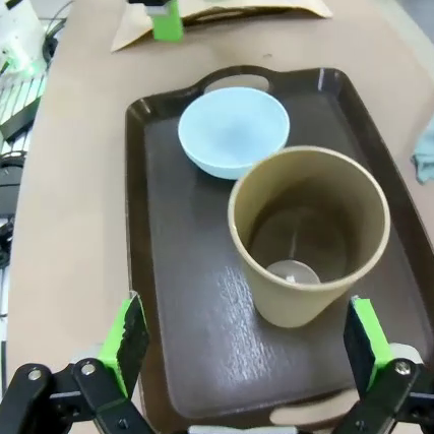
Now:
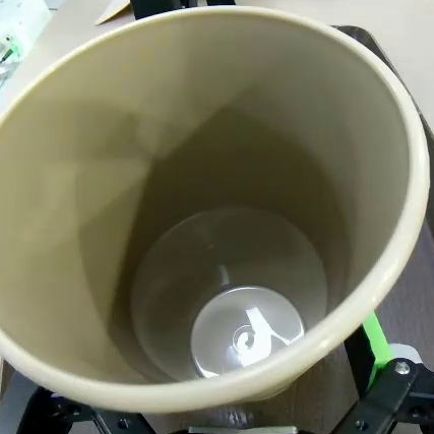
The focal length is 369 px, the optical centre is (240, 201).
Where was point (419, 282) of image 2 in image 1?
[386, 248]
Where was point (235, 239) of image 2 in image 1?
[291, 231]
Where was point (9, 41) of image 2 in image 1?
[5, 54]
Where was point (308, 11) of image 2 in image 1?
[294, 46]
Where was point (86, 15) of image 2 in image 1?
[99, 41]
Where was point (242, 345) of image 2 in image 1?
hidden
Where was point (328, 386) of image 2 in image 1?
[342, 311]
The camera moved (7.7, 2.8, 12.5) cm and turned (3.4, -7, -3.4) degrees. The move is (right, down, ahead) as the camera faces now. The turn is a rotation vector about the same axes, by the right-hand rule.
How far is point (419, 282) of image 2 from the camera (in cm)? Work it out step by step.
Match in image 1: (386, 248)
Lens distortion: too large to triangulate
Estimated depth ≈ 19.5 cm
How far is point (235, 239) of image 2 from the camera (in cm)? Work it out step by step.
Match in image 1: (291, 231)
Lens distortion: small
Without the rotation = (291, 231) rotated by (-3.4, 7, 3.4) degrees = (336, 259)
Parallax in x = 336 - 235 = 101 px
Pixels from centre = 336 - 240 = 96 px
Depth = (focal length · move right - pixels from centre · move ahead) / parallax = (369 · 7.7 - 96 · 12.5) / 101 = (2841.3 - 1200) / 101 = 1641.3 / 101 = 16.3 cm
